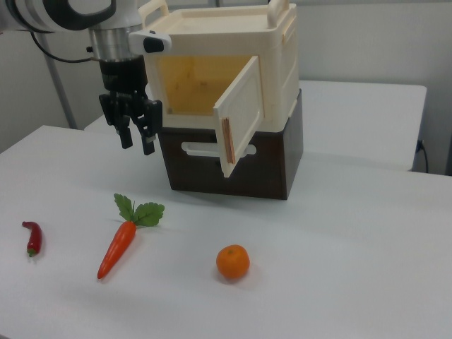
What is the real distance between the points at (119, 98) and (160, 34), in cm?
13.7
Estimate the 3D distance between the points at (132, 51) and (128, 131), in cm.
17.4
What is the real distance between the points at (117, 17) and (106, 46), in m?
0.05
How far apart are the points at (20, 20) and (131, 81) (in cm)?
18.5
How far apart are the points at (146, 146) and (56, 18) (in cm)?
26.6
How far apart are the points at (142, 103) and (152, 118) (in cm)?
3.3
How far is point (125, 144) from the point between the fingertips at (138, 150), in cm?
3.2
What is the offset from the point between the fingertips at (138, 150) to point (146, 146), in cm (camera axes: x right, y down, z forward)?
2.1, -0.5, -3.4
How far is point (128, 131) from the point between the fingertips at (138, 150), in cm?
4.4
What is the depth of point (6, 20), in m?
0.65
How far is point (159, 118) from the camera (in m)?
0.75
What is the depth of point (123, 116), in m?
0.80
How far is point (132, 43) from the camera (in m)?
0.69
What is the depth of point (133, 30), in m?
0.69
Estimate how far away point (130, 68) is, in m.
0.71
